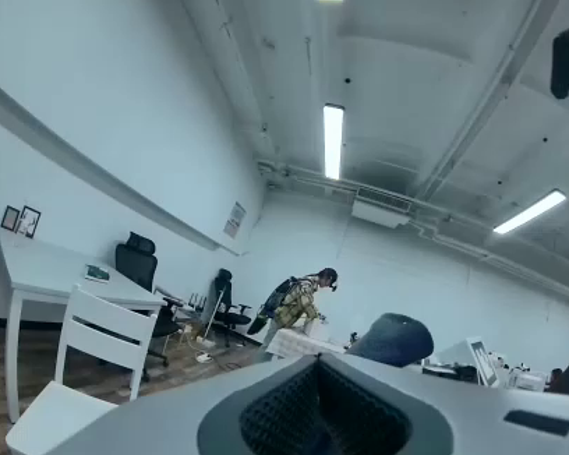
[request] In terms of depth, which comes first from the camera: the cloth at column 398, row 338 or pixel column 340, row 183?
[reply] The cloth at column 398, row 338.
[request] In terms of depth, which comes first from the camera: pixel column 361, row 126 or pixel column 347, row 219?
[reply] Pixel column 361, row 126.
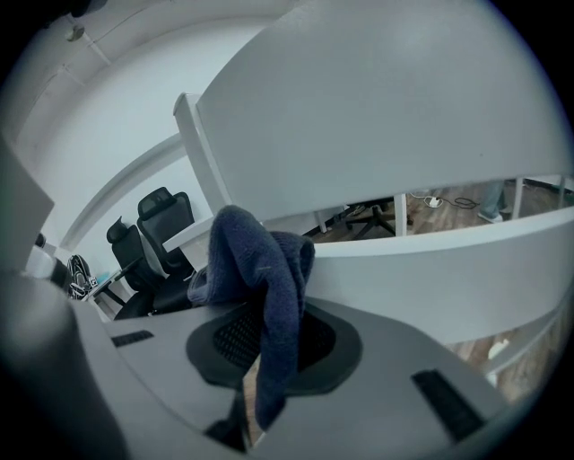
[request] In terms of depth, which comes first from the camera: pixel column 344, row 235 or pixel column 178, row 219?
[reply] Pixel column 178, row 219.
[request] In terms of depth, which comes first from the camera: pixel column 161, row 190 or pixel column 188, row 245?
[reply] Pixel column 188, row 245.
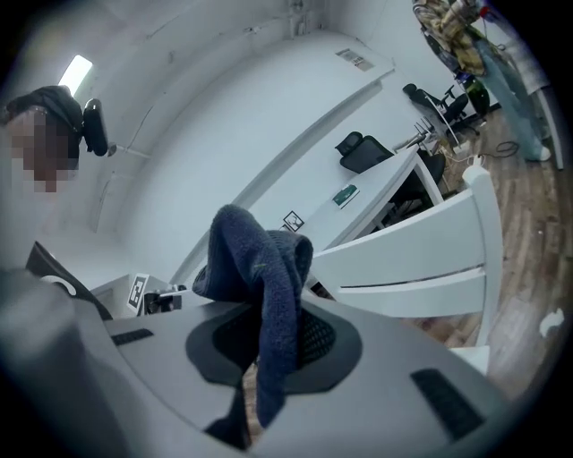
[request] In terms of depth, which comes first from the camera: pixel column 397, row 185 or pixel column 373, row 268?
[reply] Pixel column 373, row 268.
